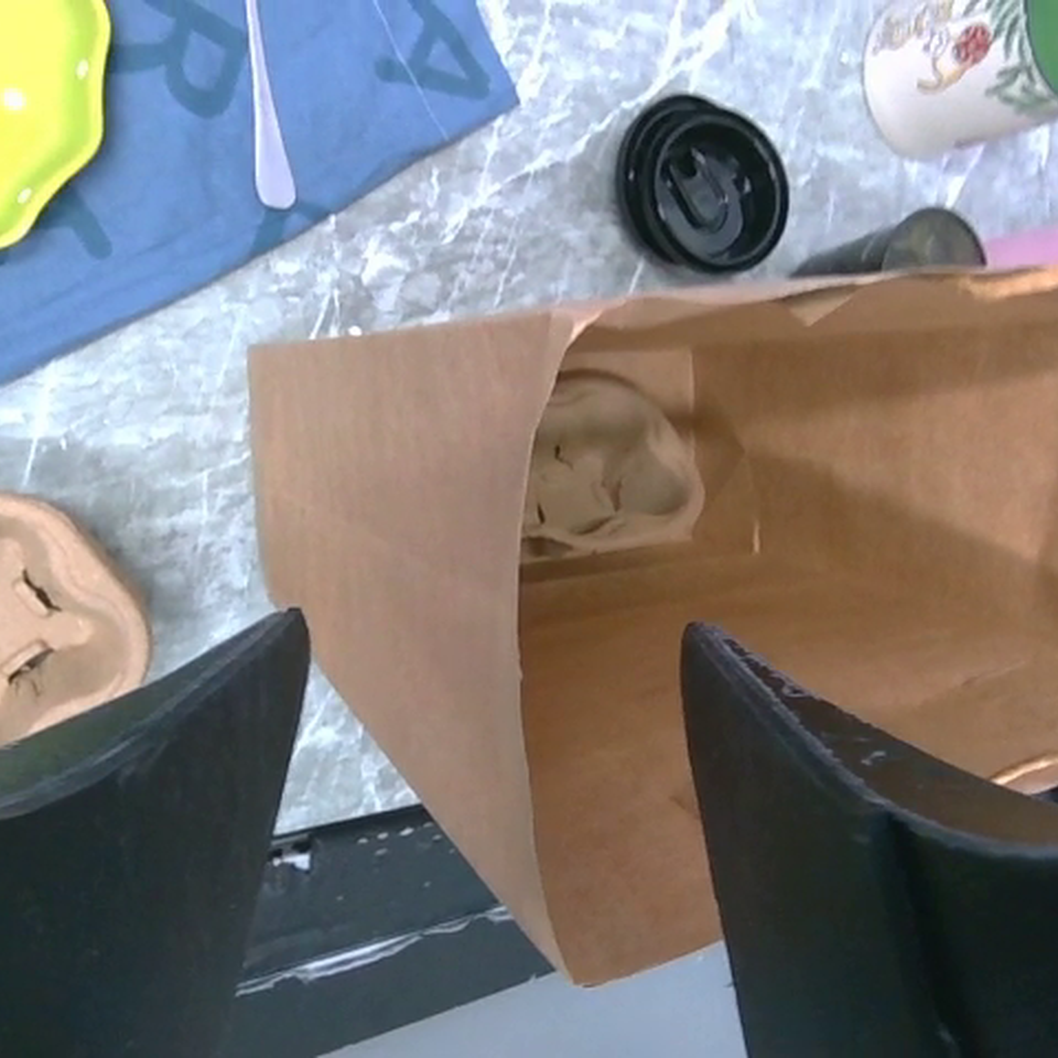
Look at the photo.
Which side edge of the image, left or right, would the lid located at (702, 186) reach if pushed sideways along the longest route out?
left
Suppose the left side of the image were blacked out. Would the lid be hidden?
no
